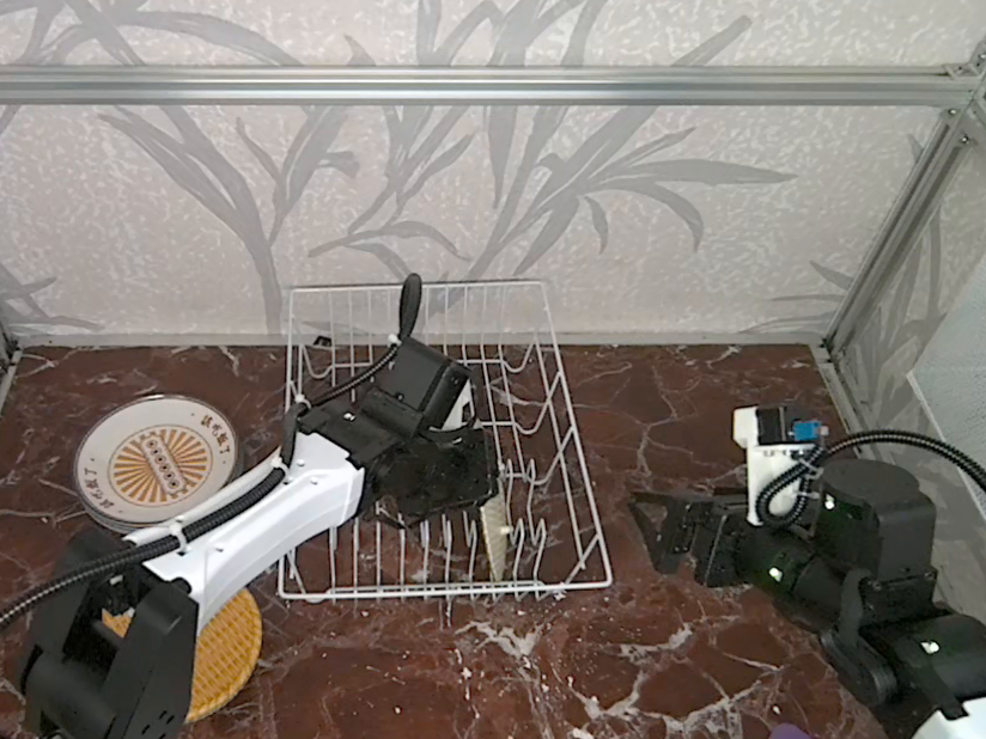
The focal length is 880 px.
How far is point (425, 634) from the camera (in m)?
0.959
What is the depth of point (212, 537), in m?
0.546
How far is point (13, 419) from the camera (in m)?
1.161
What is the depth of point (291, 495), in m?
0.595
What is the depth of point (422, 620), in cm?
96.7
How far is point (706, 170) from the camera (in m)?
1.076
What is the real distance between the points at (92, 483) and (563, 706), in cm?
58.9
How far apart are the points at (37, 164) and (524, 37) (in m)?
0.587
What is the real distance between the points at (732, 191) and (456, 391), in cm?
58.5
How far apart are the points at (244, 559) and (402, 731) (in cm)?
41.9
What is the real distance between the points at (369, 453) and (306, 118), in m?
0.537
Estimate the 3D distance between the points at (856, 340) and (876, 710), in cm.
82.2
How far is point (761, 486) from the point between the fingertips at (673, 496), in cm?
11.5
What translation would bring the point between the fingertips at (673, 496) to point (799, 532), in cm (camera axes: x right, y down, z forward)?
5.6, 1.6, -11.8
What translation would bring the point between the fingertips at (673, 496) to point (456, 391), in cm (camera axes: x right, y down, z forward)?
-19.4, -9.2, -3.5
